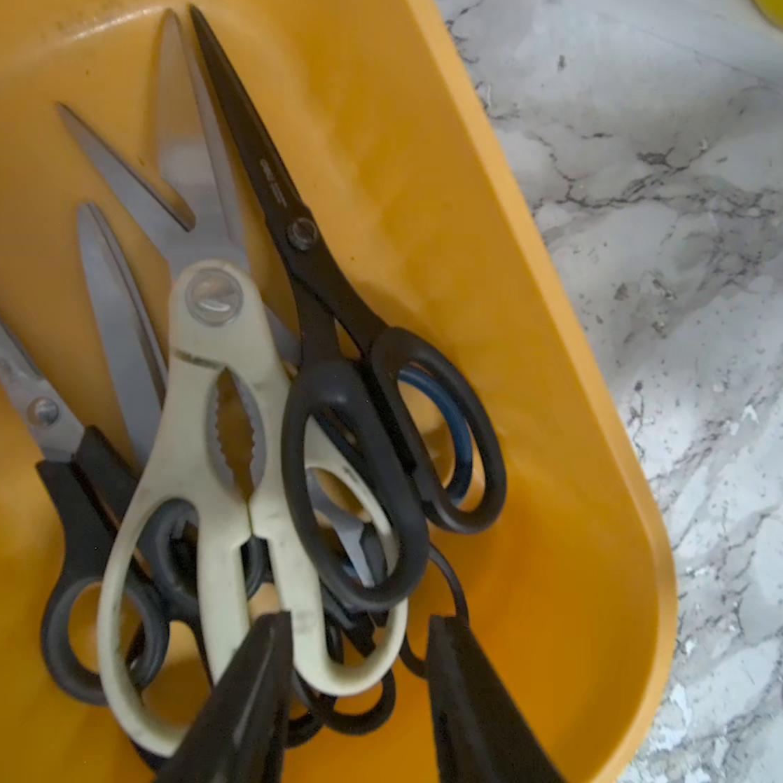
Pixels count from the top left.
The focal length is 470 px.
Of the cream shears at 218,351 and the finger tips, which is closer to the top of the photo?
the cream shears at 218,351
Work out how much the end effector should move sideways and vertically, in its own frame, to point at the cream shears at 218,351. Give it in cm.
left 3.5 centimeters / up 3.9 centimeters
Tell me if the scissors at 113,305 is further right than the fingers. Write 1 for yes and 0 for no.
0
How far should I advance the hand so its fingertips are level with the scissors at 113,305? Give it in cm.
7.1 centimeters
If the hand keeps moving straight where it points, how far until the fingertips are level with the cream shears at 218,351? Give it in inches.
1.7 inches
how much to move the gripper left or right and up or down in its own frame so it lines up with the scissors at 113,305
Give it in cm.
left 7.2 centimeters / up 4.1 centimeters
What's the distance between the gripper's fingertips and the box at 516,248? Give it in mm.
84 millimeters
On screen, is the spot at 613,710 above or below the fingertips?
below
